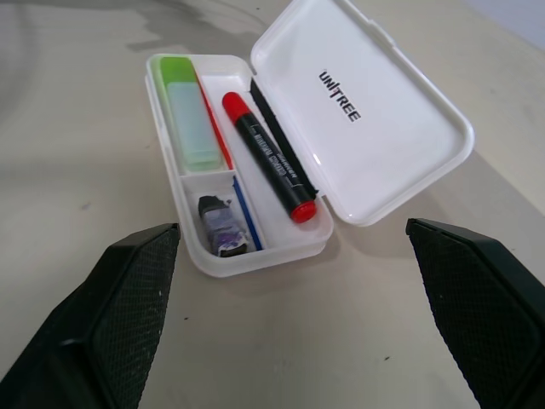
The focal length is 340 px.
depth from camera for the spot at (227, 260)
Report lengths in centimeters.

18.1cm from the camera.

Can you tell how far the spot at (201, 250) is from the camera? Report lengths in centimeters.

18.4cm or so.

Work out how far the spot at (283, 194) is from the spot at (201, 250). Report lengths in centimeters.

I'd say 6.9cm.

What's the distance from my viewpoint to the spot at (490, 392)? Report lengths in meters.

Its depth is about 0.065m.

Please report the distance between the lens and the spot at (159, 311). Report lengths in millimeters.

84mm or so.

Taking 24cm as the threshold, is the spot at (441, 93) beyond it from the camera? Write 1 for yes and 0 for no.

0

